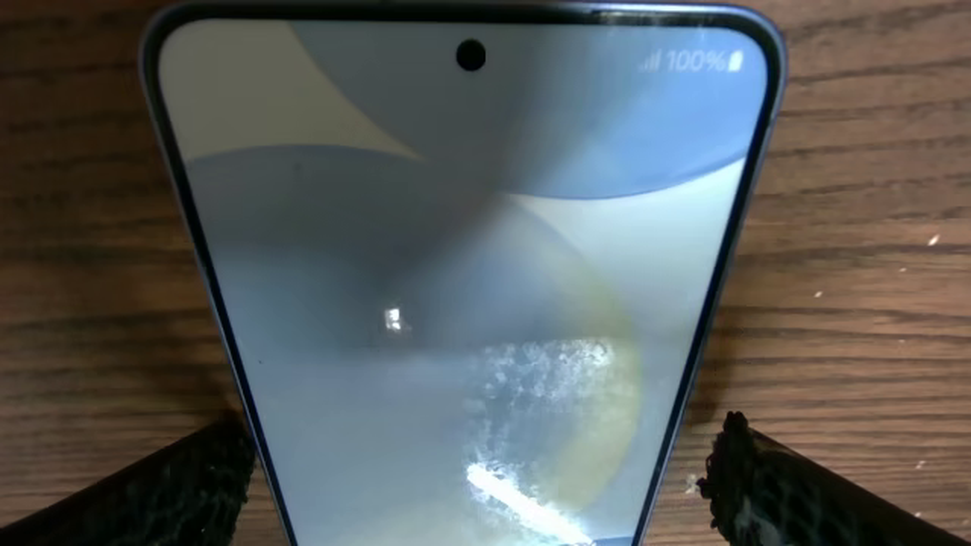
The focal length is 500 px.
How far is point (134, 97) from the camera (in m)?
0.06
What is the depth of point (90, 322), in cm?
8.1
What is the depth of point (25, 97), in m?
0.06
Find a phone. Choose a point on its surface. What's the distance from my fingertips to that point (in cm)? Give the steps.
Where the fingertips would meet: at (482, 448), depth ≈ 9.5 cm
Phone: at (466, 169), depth ≈ 6.6 cm
Forward = object depth − fingertip depth = 6.6 − 9.5 = -2.9 cm
Right of the fingertips ≈ -0.2 cm
Down from the fingertips ≈ -4.8 cm
Total distance = √(forward² + right² + down²) = √((-2.9)² + (-0.2)² + (-4.8)²) = 5.6 cm
